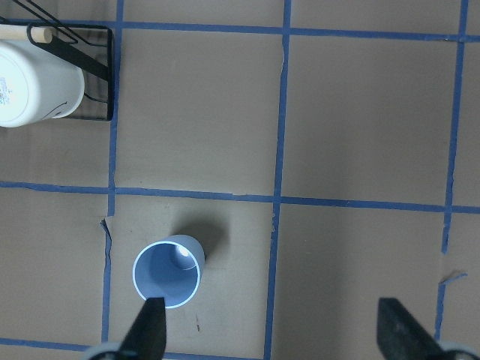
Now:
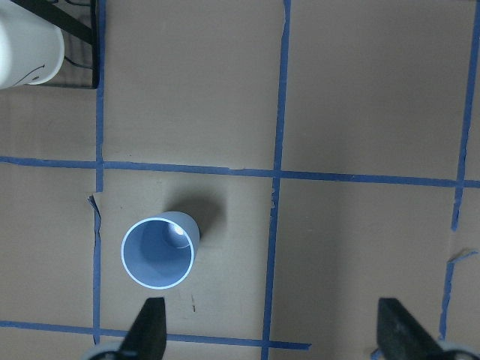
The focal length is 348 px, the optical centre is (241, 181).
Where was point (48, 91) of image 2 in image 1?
[66, 123]
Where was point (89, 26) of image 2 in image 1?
[105, 64]
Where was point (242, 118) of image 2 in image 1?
[245, 147]
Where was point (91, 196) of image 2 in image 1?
[103, 220]
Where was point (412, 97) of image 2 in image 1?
[401, 129]
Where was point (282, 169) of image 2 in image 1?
[282, 194]
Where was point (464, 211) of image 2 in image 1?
[453, 235]
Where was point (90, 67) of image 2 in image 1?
[105, 101]
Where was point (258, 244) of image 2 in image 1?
[259, 265]
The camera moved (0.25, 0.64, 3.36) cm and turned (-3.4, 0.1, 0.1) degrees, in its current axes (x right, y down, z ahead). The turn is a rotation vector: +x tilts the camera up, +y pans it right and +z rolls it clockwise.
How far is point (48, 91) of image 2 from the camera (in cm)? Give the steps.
Same point in image 1: (66, 123)
Lens distortion: small
With the camera's turn undone = (66, 123) rotated by (3.4, -0.1, -0.1) degrees = (63, 102)
Shift in x = 63 - 48 = 15 px
Pixels from centre = 63 - 241 = -178 px
Depth = (focal length * move right - pixels from centre * move ahead) / shift = (348 * 0.25 - (-178) * 3.36) / 15 = (87 - (-598.08)) / 15 = 685.08 / 15 = 45.7 cm
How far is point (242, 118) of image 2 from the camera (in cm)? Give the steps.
Same point in image 1: (245, 147)
Lens distortion: small
With the camera's turn undone = (245, 147) rotated by (3.4, -0.1, -0.1) degrees = (244, 126)
Shift in y = 126 - 118 = 8 px, too small to triangulate
Depth ≈ 45.9 cm
